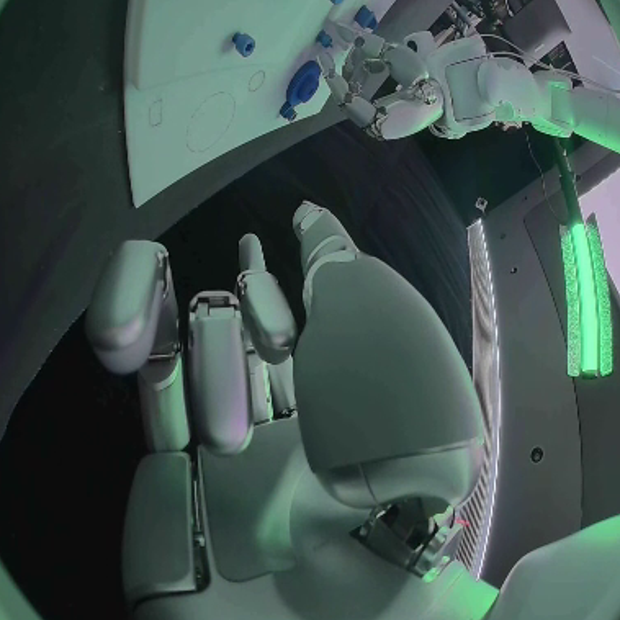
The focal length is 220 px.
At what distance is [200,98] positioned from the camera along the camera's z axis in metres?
0.14

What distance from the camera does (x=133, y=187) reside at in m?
0.15

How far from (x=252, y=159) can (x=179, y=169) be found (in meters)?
0.18

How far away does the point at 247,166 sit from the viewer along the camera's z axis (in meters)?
0.35

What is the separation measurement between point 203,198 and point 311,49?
23.6 cm

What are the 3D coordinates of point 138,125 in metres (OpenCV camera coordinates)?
(-0.129, -0.107, 0.109)

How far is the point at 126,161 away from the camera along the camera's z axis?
0.13 m

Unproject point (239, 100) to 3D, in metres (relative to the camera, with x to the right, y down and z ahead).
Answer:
(-0.077, -0.181, 0.187)

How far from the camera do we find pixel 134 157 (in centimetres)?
12.8

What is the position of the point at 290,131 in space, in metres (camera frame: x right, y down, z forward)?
(-0.040, -0.286, 0.381)

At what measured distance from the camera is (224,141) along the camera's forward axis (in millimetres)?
229

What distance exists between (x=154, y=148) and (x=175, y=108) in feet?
0.11

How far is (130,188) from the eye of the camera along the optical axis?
153 millimetres

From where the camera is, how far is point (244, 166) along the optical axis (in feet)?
1.12

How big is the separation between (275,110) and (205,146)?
0.12 meters

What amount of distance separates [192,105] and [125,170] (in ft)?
0.25

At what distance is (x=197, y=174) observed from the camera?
240mm

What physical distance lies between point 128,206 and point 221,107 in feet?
0.41
